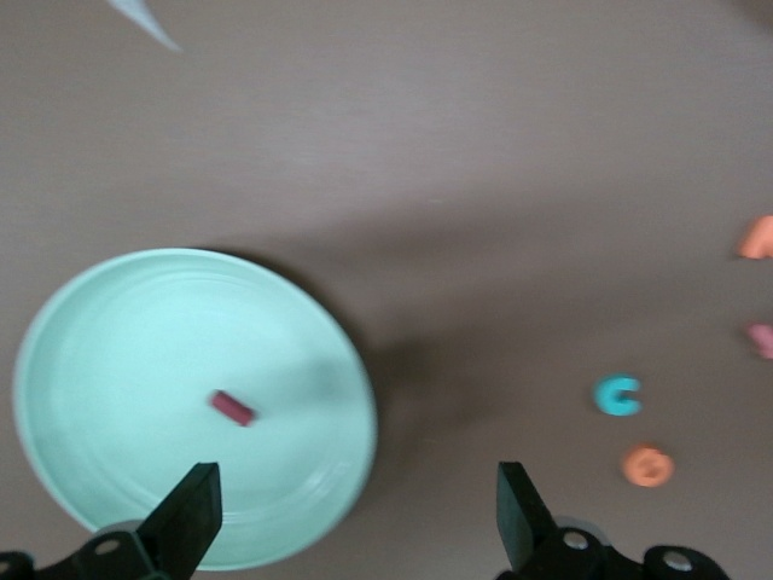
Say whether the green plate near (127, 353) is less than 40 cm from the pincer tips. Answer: yes
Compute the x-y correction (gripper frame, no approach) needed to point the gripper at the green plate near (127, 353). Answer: 14.0 cm to the left / 2.0 cm up
